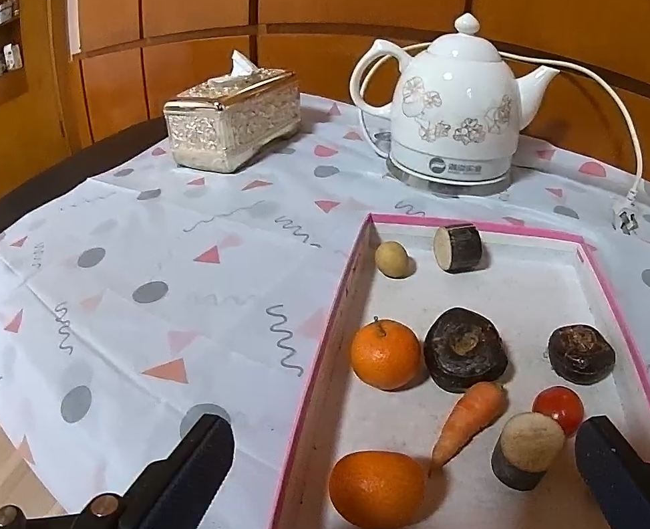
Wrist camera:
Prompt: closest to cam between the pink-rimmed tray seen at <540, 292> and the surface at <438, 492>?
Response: Should be the surface at <438, 492>.

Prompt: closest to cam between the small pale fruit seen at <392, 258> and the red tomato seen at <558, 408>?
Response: Should be the red tomato.

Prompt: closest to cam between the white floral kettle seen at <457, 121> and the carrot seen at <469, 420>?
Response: Should be the carrot.

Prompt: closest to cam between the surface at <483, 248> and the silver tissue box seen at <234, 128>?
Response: Should be the surface at <483, 248>.

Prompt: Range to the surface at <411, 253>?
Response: Estimated at 0.331 m.

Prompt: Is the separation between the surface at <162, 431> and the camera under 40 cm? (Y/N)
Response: Y

